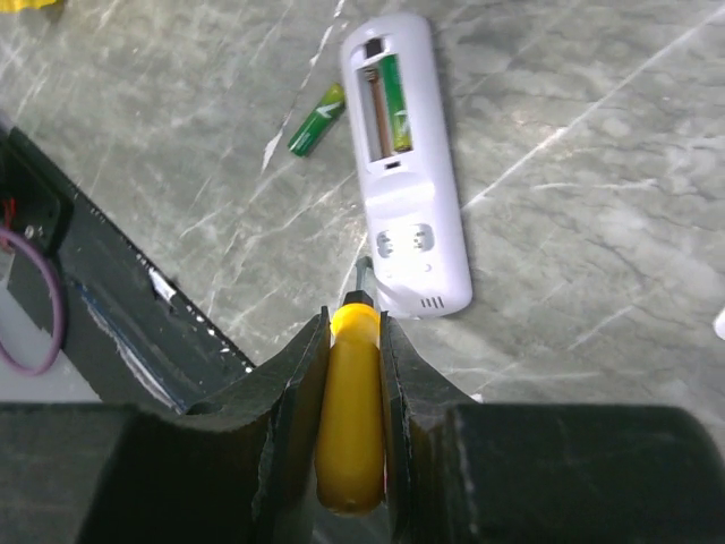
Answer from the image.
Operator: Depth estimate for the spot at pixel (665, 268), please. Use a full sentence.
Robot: The spot at pixel (665, 268) lies at roughly 173 millimetres from the camera.
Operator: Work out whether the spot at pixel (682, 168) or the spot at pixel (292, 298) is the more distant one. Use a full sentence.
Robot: Of the spot at pixel (682, 168) and the spot at pixel (292, 298), the one farther from the camera is the spot at pixel (292, 298).
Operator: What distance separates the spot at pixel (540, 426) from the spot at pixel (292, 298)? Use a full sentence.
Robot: The actual distance between the spot at pixel (540, 426) and the spot at pixel (292, 298) is close to 231 millimetres.
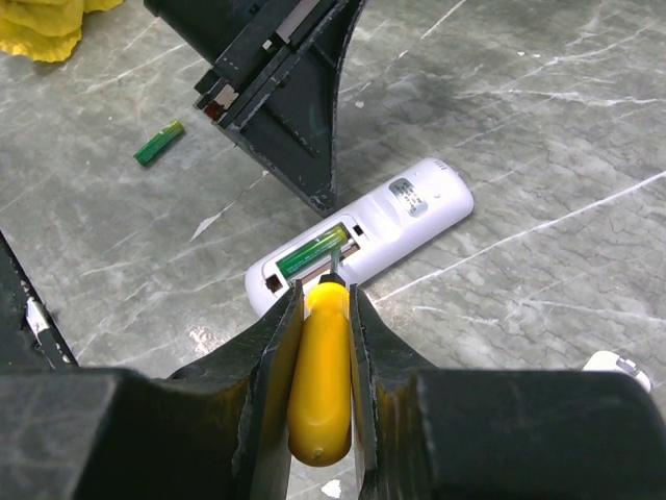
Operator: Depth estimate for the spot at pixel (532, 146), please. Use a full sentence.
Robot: The spot at pixel (532, 146) lies at roughly 260 millimetres from the camera.
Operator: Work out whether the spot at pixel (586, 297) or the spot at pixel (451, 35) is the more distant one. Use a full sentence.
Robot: Of the spot at pixel (586, 297) and the spot at pixel (451, 35), the one farther from the camera is the spot at pixel (451, 35).
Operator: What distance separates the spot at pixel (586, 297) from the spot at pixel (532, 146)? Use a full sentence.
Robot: The actual distance between the spot at pixel (586, 297) and the spot at pixel (532, 146) is close to 101 millimetres.
